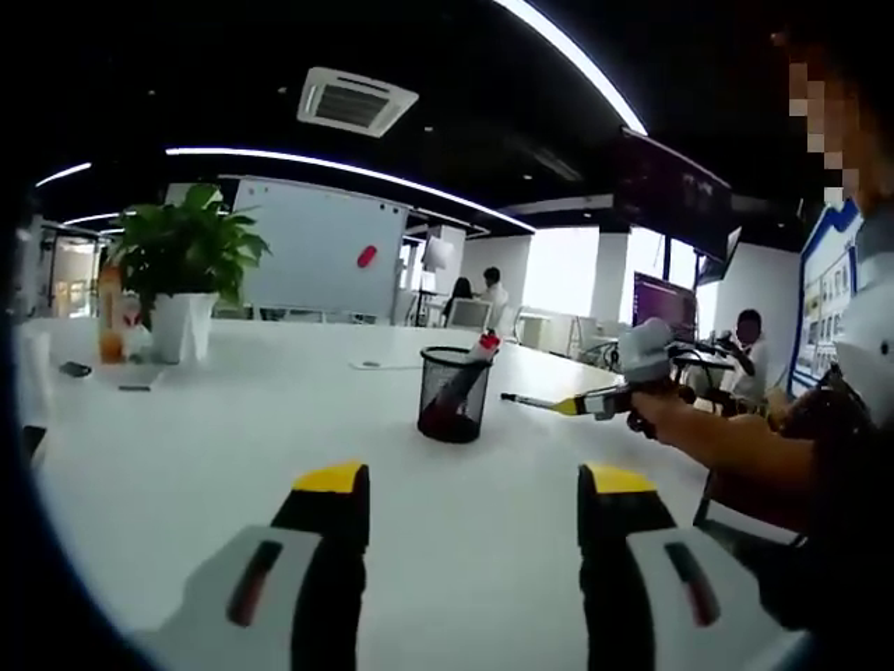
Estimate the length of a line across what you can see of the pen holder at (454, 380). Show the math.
Physical size ≈ 7.5 cm
Edge pixels: (420, 393), (484, 396)
Apparent size = sqrt((484 - 420)^2 + (396 - 393)^2) = 64 px
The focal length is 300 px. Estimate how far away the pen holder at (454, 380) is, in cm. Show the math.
Depth = focal length * physical size / apparent size = 300 * 7.5 / 64 = 35.2 cm
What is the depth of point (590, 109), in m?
1.933
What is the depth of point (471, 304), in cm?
308.9
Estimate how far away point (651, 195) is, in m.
0.785
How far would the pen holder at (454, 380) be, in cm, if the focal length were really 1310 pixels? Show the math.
Depth = focal length * physical size / apparent size = 1310 * 7.5 / 64 = 153.5 cm
